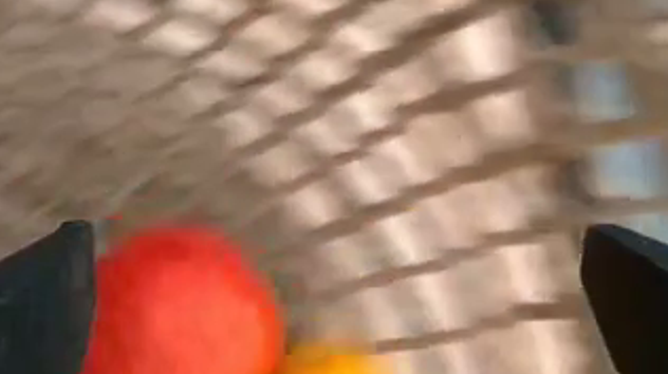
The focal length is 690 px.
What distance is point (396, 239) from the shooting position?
0.272m

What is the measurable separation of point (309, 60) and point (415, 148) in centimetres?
5.0

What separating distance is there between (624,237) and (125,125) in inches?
8.26

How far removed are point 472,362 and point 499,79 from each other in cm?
11.5

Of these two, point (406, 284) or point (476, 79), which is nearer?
point (476, 79)

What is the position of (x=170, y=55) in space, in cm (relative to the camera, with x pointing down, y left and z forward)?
(-4.9, 6.2, 25.1)

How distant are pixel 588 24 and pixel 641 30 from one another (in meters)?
0.014

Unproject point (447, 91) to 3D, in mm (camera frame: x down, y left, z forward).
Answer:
(-32, -37, 227)

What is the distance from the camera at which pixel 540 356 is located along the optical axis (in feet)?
0.817

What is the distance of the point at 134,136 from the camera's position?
0.885 ft

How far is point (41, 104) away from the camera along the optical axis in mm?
253

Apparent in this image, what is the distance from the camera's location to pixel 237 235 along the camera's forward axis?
0.946 feet

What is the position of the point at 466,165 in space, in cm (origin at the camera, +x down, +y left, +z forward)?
(-0.8, -4.5, 24.1)

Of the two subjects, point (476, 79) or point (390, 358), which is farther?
point (390, 358)

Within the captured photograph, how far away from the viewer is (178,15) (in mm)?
238

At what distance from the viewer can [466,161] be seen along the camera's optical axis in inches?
9.45

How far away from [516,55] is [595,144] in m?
0.034

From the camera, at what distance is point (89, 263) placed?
0.101m

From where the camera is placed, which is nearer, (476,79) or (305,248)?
(476,79)

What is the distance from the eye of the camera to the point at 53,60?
243 mm
